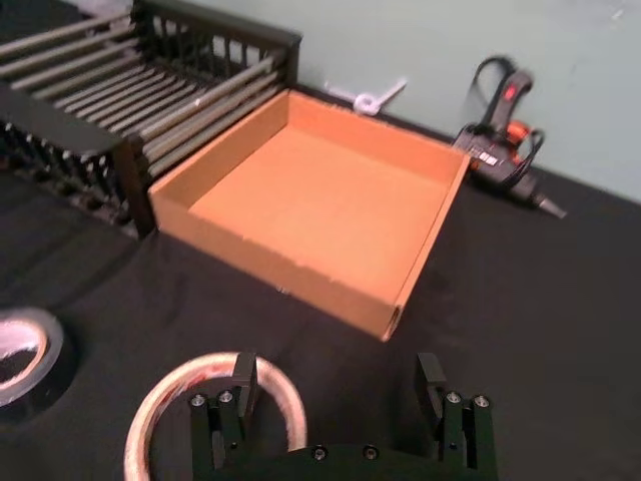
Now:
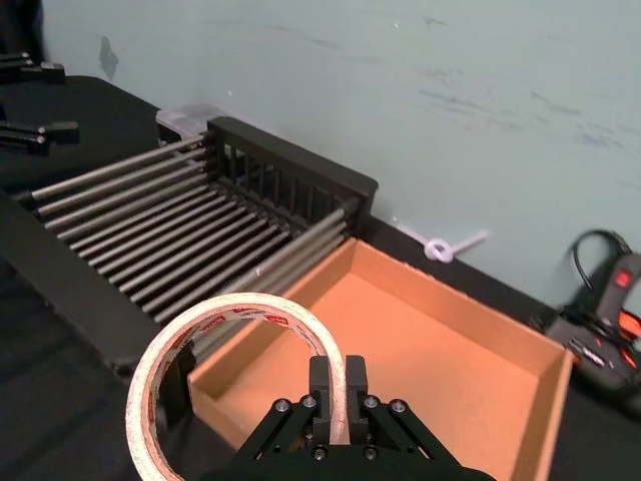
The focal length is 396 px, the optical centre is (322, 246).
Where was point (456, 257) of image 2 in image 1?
[382, 109]
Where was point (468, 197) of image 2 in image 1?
[385, 47]
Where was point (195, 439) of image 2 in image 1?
[164, 245]
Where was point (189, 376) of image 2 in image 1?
[151, 189]
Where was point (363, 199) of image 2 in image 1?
[289, 50]
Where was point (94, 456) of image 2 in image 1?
[80, 262]
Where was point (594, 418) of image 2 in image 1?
[490, 207]
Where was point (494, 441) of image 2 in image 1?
[410, 226]
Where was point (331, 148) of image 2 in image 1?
[259, 20]
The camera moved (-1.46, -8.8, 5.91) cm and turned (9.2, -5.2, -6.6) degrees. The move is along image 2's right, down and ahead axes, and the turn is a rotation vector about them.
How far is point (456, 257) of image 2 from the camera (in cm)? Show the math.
In image 1: (382, 109)
Lens distortion: small
Corrected for the turn = (382, 109) rotated by (-9.2, 5.2, 6.6) degrees = (428, 185)
Disparity in y = 185 - 257 = -72 px
Pixels from centre = 185 - 246 = -61 px
Depth = (focal length * move down - pixels from centre * move ahead) / disparity = (396 * (-8.8) - (-61) * 5.91) / (-72) = (-3484.8 - (-360.51)) / (-72) = -3124.29 / (-72) = 43.4 cm
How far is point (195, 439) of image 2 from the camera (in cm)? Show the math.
In image 1: (164, 245)
Lens distortion: small
Corrected for the turn = (164, 245) rotated by (-9.2, 5.2, 6.6) degrees = (201, 292)
Disparity in y = 292 - 439 = -147 px
Pixels from centre = 292 - 246 = 46 px
Depth = (focal length * move down - pixels from centre * move ahead) / disparity = (396 * (-8.8) - 46 * 5.91) / (-147) = (-3484.8 - 271.86) / (-147) = -3756.66 / (-147) = 25.6 cm
